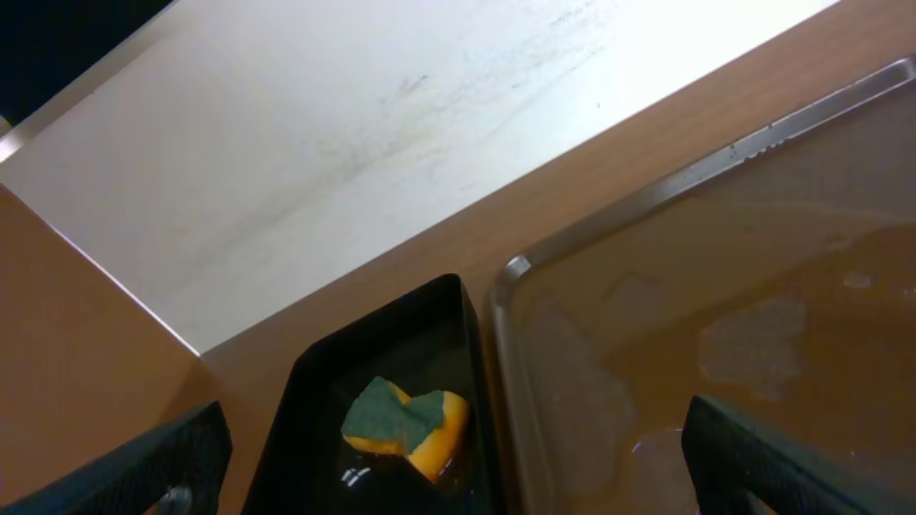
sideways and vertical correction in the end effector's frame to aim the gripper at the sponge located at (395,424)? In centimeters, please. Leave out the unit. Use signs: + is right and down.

(-4.4, 17.3)

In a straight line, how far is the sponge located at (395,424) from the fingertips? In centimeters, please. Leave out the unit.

24.6

